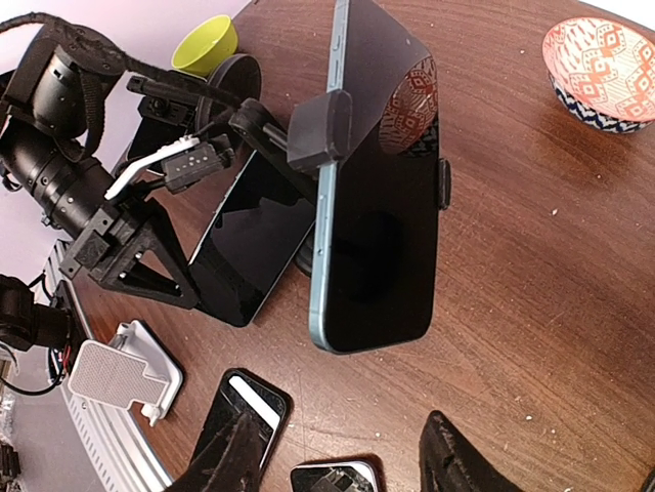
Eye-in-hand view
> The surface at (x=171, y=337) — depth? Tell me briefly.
The surface at (x=171, y=337) sits about 13.2 inches away.
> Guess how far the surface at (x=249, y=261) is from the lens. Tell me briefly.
I'd say 10.7 inches.
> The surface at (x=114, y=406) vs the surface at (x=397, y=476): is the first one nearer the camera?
No.
